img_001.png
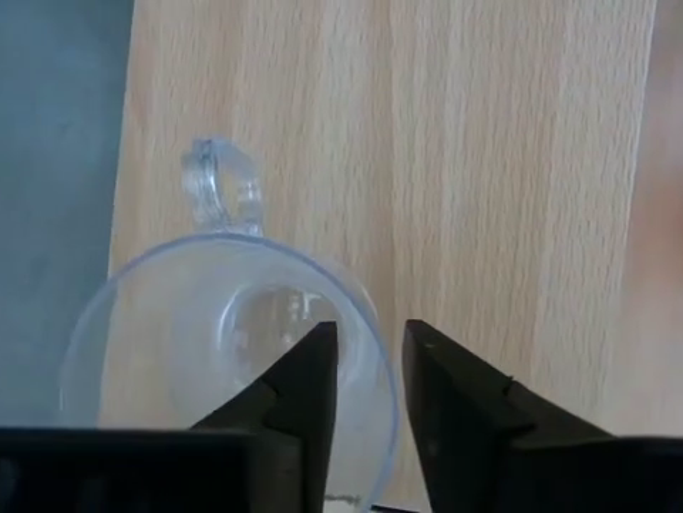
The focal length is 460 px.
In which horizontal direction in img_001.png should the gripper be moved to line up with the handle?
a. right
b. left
b. left
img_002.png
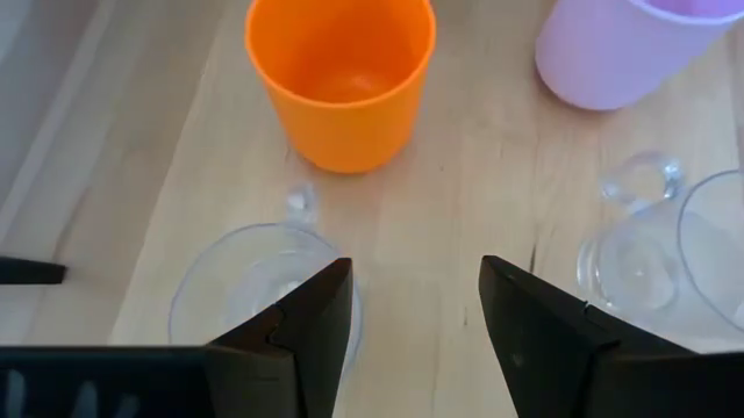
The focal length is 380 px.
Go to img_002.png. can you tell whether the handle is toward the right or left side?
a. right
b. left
a. right
